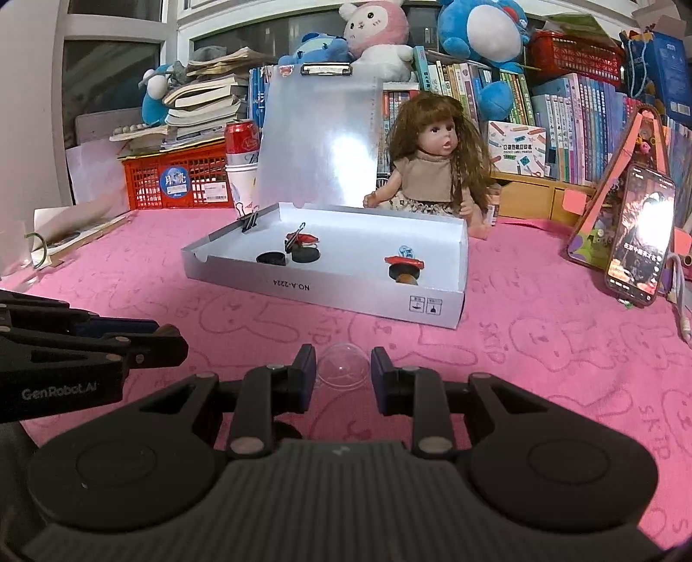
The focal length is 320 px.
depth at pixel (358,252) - 40 cm.
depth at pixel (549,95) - 45 cm.
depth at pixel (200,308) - 29 cm.
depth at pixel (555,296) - 30 cm.
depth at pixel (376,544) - 3 cm.
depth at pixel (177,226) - 55 cm.
